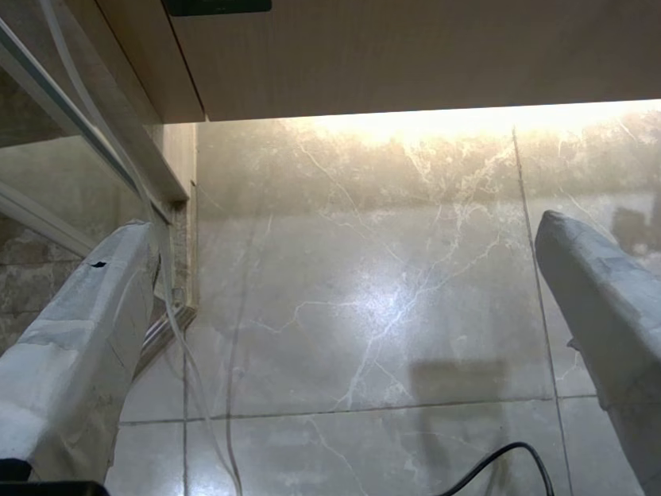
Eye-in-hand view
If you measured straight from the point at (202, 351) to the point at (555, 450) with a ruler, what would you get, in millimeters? Roughly 593 mm.
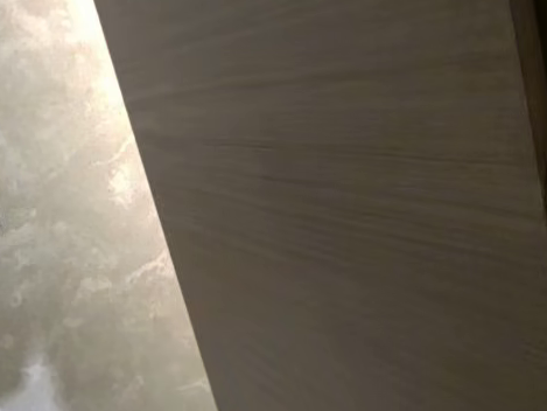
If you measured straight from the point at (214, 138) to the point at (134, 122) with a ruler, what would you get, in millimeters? Roughly 97 mm.
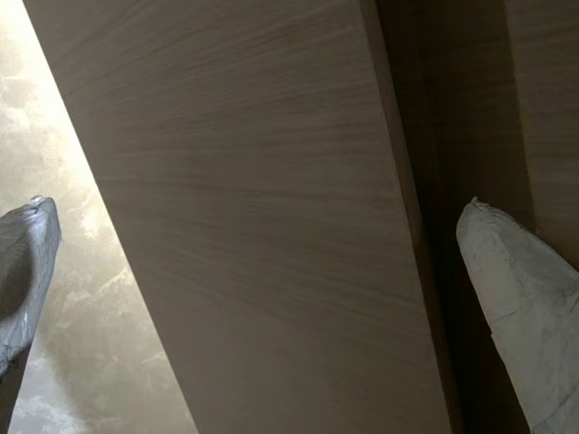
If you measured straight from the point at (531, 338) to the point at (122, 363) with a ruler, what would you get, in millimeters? Roughly 576 mm.
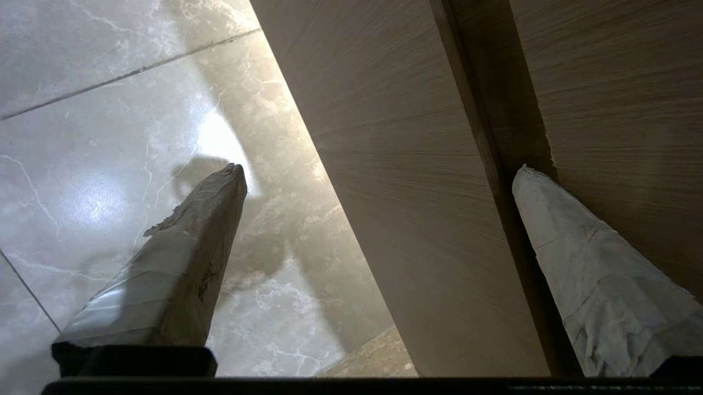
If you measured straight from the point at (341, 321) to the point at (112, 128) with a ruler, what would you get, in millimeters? Roughly 487 mm.
